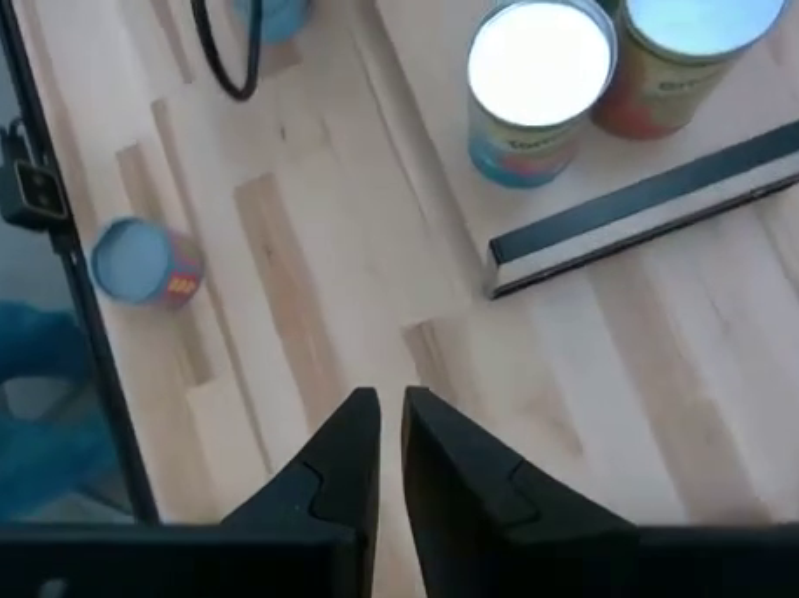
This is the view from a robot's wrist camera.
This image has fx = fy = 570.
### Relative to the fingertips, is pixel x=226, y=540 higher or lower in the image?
lower

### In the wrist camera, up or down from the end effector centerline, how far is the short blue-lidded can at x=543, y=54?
7.8 cm up

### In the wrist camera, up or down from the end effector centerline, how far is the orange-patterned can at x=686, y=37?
8.4 cm up

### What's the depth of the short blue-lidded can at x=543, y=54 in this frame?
26.5 cm

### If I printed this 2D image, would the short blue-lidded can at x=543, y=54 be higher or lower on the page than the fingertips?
higher

